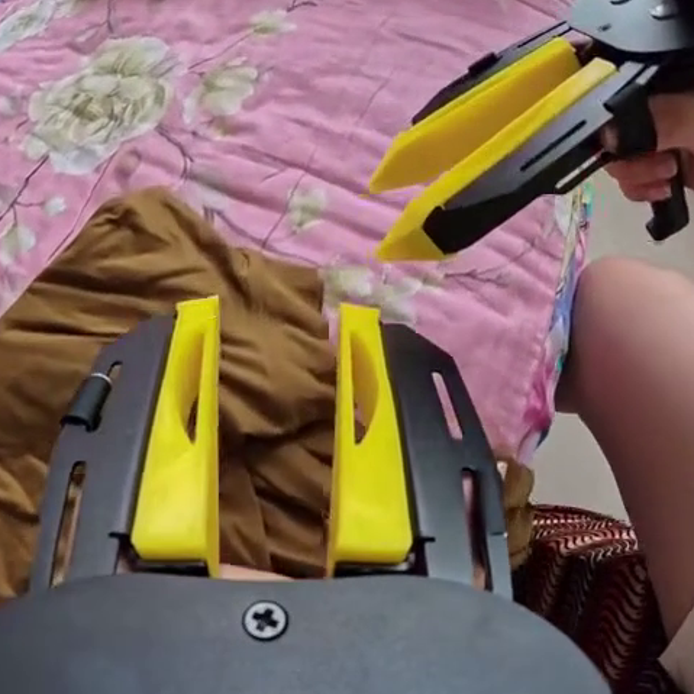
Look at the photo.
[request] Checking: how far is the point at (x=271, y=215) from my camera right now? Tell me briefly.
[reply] Around 26.2 centimeters.
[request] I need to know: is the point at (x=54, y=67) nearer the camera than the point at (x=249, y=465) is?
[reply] No.
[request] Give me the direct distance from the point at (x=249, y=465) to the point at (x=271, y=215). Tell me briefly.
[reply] Around 16.2 centimeters.
